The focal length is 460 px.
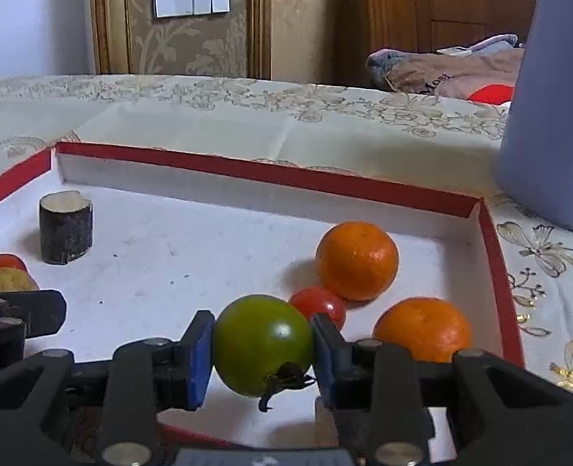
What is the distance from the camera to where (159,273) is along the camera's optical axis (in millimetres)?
255

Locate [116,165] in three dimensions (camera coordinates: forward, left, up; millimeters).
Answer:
(321, 124, 49)

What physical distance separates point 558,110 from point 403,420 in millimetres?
320

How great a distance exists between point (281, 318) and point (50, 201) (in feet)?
0.633

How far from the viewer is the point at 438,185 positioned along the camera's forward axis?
36.3 centimetres

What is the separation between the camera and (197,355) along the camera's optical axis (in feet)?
0.349

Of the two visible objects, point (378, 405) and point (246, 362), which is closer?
point (378, 405)

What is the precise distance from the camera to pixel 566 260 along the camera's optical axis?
10.94 inches

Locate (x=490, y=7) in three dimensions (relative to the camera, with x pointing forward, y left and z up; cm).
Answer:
(133.1, -70.3, 75.1)

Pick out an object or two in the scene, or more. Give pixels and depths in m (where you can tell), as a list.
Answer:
- red cherry tomato [318,304]
- green tomato [262,344]: 0.124 m

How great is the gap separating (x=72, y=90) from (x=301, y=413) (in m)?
0.556

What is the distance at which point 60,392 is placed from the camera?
7.3 centimetres

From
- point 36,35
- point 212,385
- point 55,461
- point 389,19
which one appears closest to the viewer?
point 55,461

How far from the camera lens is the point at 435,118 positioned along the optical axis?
0.507m

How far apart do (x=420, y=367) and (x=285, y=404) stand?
10.6 cm

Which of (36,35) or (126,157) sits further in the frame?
(36,35)

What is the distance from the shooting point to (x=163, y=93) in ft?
1.768

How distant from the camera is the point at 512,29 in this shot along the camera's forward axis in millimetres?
1429
